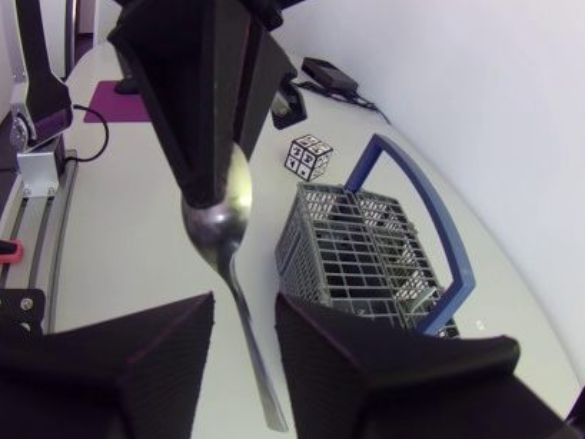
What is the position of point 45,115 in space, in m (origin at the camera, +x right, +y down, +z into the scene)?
(-0.292, -0.127, 0.292)

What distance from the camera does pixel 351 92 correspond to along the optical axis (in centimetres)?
108.7

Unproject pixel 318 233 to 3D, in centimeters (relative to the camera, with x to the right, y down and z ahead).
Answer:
(2.7, 1.5, 34.2)

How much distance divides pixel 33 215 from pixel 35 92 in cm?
15.8

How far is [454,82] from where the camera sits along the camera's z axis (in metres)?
0.778

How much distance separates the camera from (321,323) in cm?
6.6

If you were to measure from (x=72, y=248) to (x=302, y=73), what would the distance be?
3.466 feet

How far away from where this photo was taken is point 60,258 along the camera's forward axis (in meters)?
0.333

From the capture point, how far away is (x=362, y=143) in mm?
827

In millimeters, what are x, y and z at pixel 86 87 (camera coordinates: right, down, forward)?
(-525, -348, 672)

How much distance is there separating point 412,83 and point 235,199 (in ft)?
3.297

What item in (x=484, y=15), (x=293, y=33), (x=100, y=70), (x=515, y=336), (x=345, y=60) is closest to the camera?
(x=515, y=336)

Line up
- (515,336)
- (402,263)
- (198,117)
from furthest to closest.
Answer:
(515,336) → (402,263) → (198,117)

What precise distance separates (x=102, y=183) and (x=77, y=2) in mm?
2740

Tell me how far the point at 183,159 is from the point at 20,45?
0.358 metres

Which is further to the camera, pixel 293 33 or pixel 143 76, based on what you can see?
pixel 293 33

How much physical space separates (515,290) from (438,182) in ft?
1.180

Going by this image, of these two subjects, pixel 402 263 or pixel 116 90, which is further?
pixel 116 90

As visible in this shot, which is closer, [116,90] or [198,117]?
[198,117]

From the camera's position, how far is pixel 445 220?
0.244 meters

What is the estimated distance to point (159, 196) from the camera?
0.470 m

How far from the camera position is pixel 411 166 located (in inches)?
11.25

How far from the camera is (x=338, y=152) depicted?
2.459 ft
